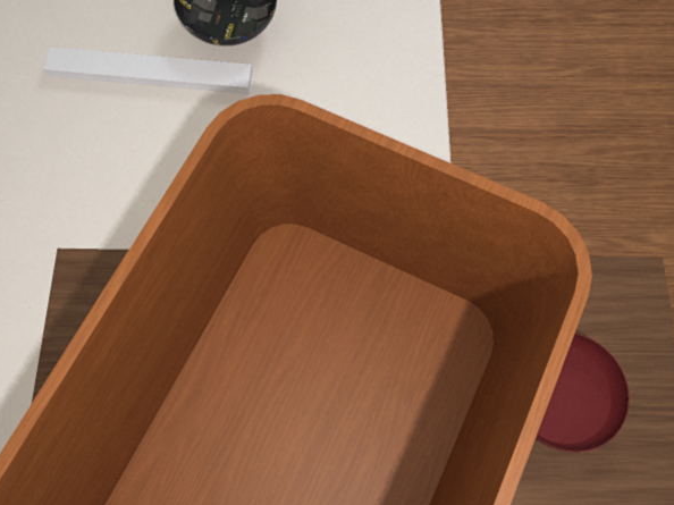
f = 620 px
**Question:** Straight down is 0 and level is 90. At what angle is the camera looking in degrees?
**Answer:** 20

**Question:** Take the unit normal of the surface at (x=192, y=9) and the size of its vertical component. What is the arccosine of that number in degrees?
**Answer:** 42

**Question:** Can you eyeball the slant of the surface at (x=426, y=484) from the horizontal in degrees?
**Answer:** 0

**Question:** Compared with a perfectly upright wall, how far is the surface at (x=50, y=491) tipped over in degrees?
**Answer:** 0

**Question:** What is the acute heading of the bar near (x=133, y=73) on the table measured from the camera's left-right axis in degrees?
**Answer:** 6

